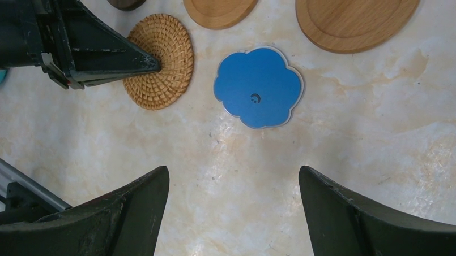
The off-center distance of the tan coaster at (159, 34) from the gripper centerline is 8.6 cm left.
The off-center distance of the blue flower-shaped coaster at (259, 85) from the gripper centerline is 2.2 cm right.
The off-center distance of the tan disc at (347, 25) from the gripper centerline is 8.8 cm right.
The along-axis distance from the fingertips to the tan disc at (347, 25) works out to 10.9 cm.
In the gripper's forward direction, the gap from the tips to the blue flower-shaped coaster at (259, 85) measures 10.4 cm.
The tan coaster at (159, 34) lies ahead of the gripper tips, along the gripper axis, by 18.3 cm.
